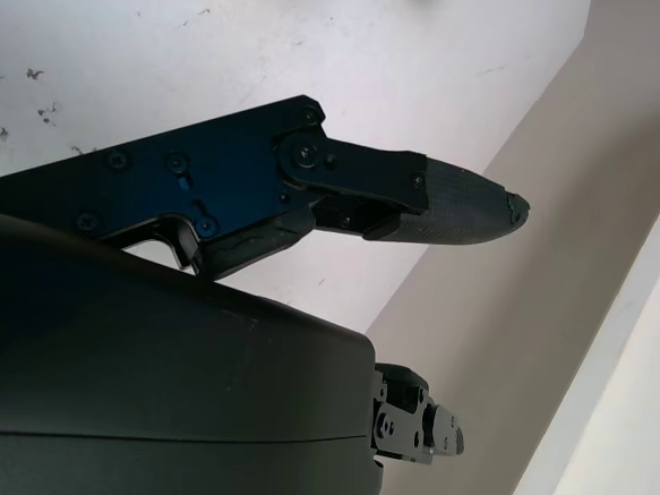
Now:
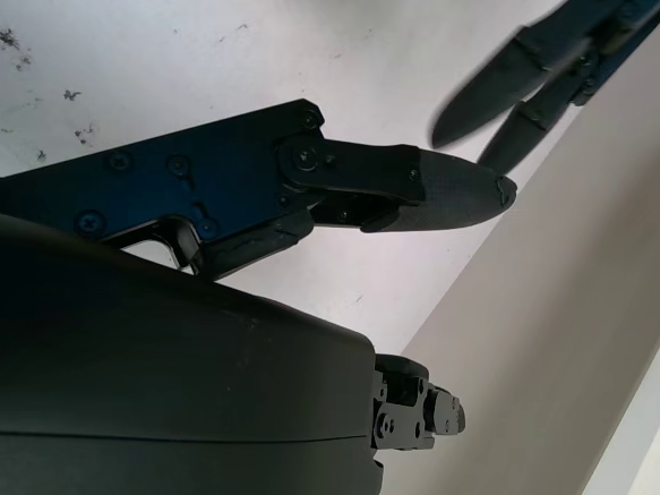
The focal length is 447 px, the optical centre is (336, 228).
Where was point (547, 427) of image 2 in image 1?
[501, 403]
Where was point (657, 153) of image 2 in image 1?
[605, 144]
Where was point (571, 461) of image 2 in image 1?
[522, 433]
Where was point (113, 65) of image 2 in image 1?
[76, 45]
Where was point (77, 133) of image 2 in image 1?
[40, 111]
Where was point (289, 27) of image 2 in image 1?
[251, 14]
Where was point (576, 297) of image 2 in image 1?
[530, 280]
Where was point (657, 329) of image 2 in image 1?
[601, 308]
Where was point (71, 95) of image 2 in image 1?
[34, 74]
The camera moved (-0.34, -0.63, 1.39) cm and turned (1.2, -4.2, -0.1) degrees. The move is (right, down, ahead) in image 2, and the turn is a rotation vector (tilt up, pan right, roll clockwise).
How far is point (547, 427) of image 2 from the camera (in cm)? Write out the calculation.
Match in image 1: (501, 403)
Lens distortion: small
Corrected for the turn = (501, 403) rotated by (-1.2, 4.2, 0.1) degrees = (541, 420)
Shift in y = 420 − 427 = -7 px, too small to triangulate
Depth ≈ 68.5 cm
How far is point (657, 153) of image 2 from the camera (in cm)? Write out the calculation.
Match in image 1: (605, 144)
Lens distortion: small
Corrected for the turn = (605, 144) rotated by (-1.2, 4.2, 0.1) degrees = (651, 150)
Shift in x = 651 − 657 = -6 px, too small to triangulate
Depth ≈ 86.9 cm
